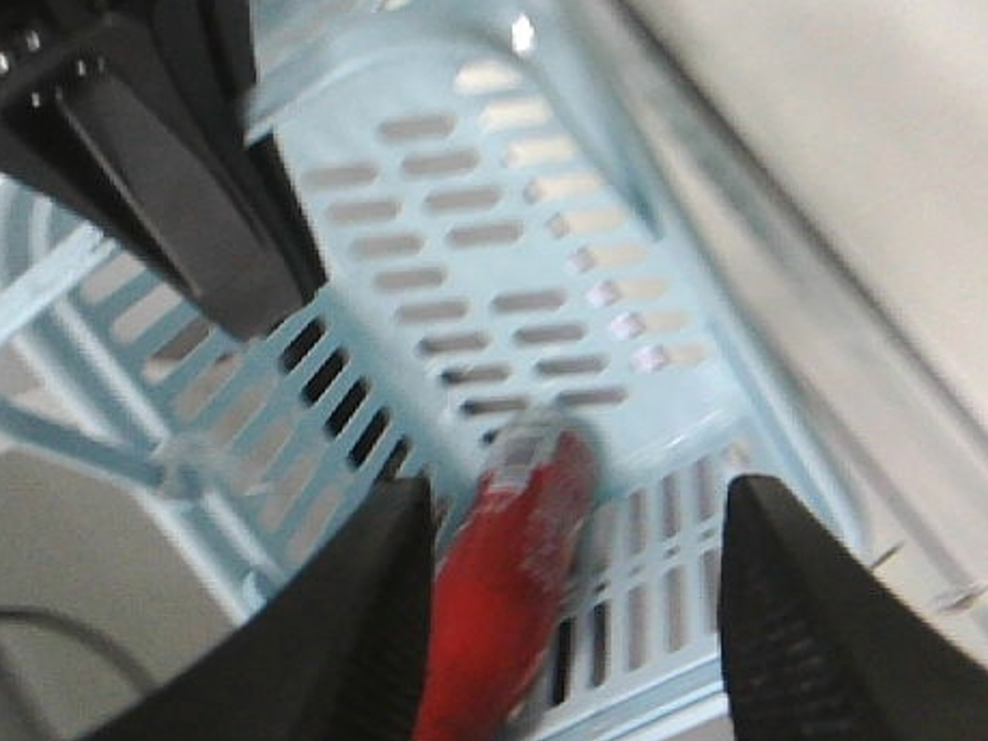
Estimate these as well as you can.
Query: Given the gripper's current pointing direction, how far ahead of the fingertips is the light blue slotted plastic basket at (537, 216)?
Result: about 0.329m
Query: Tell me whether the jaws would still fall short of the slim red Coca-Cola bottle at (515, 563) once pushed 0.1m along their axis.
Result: yes
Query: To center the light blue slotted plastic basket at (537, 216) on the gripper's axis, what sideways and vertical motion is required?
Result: left 0.012m and down 0.062m
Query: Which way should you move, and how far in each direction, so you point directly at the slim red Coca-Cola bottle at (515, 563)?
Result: left 0.019m and down 0.167m
